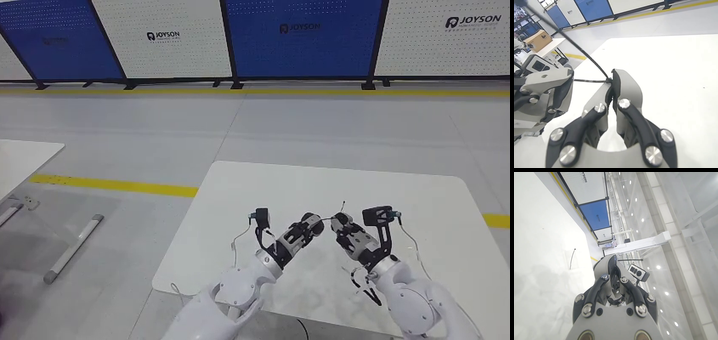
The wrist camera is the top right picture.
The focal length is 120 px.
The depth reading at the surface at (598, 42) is 7.4 ft.
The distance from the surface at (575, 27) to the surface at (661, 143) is 14.9 ft.
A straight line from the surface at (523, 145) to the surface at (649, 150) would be 6.0 ft long.
